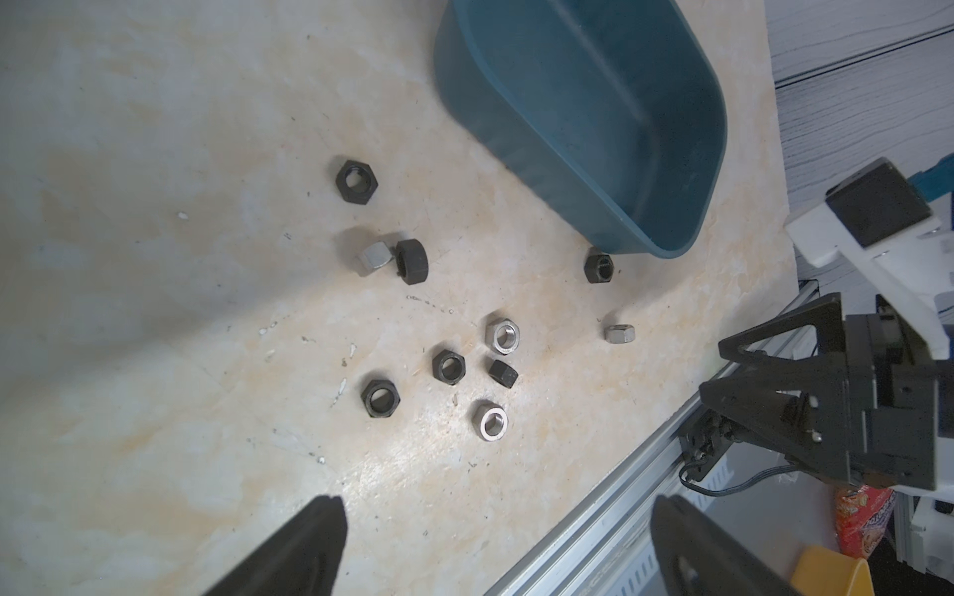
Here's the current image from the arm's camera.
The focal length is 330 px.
Compute the displacement from the fingertips to the black nut at (356, 193) in the end-effector frame. Round it.
0.08 meters left, 0.06 meters up and 0.14 meters forward to reach the black nut at (356, 193).
How far must I translate sideways so my jaws align with the dark teal plastic storage box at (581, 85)? Round it.
Should be 0.08 meters right.
How far must you still advance to be level with the silver nut at (501, 330)? Round it.
0.16 meters in the pointing direction.
Tell me the distance from the viewpoint to the dark teal plastic storage box. Round it.
Close to 0.29 meters.
Relative to the claw's center line in the wrist camera, how far up or down is the dark teal plastic storage box? Round it.
Estimate: 0.12 meters up.
Looking at the image, does the silver nut at (501, 330) sit to the right of the end effector?
yes
